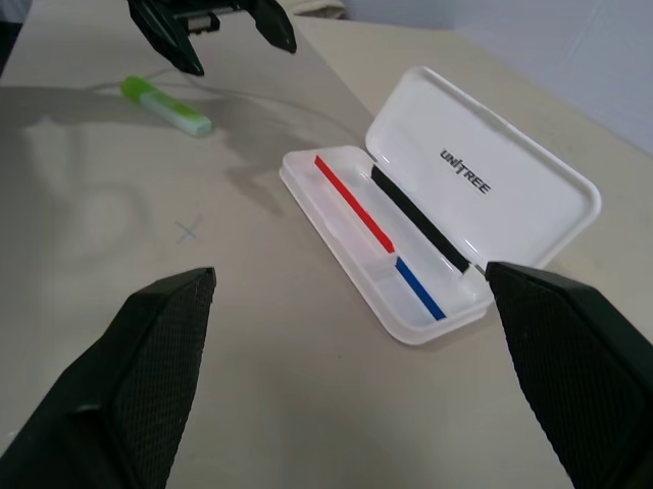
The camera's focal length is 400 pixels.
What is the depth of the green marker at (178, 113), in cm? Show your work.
Actual span ~ 10.1 cm
Edges: (124, 81), (208, 131)
Span in pixels = sqrt((208 - 124)**2 + (131 - 81)**2) = 98 px
Depth = focal length * actual span / span in pixels = 400 * 10.1 / 98 = 41.2 cm
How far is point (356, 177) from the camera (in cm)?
40.2
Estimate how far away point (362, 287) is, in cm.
29.8
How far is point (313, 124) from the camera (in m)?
0.472
